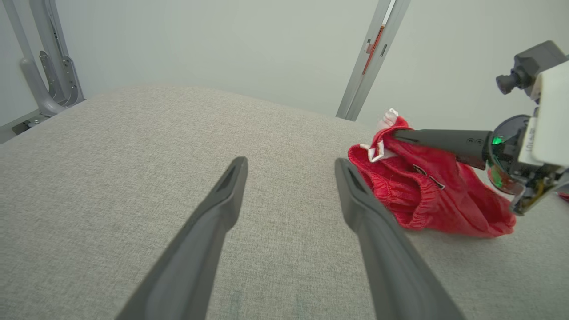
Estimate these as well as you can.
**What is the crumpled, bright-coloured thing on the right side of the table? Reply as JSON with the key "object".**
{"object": "red cloth item, possibly a garment"}

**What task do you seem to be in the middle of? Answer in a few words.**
Handling fabric, perhaps to fold or straighten it

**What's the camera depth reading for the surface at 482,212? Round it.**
Around 23 cm.

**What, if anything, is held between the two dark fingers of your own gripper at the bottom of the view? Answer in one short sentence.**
Nothing is held between them; the gripper is open and empty.

